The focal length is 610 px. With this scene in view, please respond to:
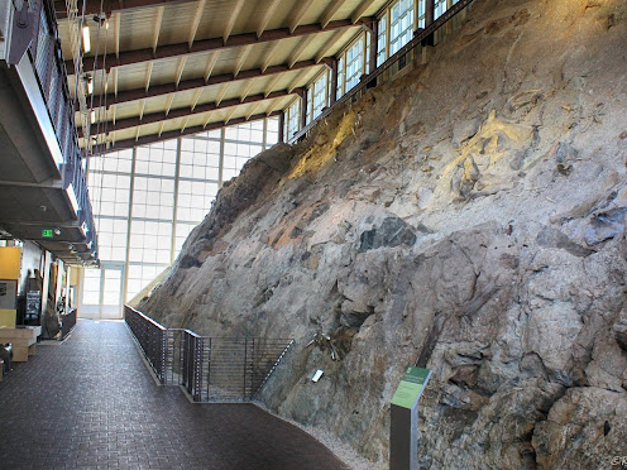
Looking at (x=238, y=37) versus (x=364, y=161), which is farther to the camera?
(x=238, y=37)

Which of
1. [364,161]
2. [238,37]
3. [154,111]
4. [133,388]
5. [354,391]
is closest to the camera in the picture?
[354,391]

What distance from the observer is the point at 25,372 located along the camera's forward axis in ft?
51.3

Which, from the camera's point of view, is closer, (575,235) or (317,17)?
(575,235)

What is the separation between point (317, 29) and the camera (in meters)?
25.0

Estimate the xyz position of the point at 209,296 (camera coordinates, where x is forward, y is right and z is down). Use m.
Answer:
(21.02, -3.54, 2.09)

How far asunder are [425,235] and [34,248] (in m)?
19.1

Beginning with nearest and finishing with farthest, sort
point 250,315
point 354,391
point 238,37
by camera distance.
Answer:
1. point 354,391
2. point 250,315
3. point 238,37

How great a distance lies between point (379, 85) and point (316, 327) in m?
13.5

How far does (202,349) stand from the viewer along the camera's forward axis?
12.2 metres

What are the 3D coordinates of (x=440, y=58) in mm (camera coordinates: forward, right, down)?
(18760, 3972, -5514)

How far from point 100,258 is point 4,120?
118ft

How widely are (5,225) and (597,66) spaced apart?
16885mm

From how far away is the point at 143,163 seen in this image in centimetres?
4294

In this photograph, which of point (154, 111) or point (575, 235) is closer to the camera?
point (575, 235)

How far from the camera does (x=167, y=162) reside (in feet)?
142

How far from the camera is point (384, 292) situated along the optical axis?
11.0m

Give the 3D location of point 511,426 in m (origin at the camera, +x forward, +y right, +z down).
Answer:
(6.51, 2.14, 2.07)

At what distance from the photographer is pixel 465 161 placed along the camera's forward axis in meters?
13.5

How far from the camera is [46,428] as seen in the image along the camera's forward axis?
9.42 m

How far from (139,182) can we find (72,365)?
90.0 feet

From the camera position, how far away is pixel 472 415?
285 inches

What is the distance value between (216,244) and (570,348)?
937 inches
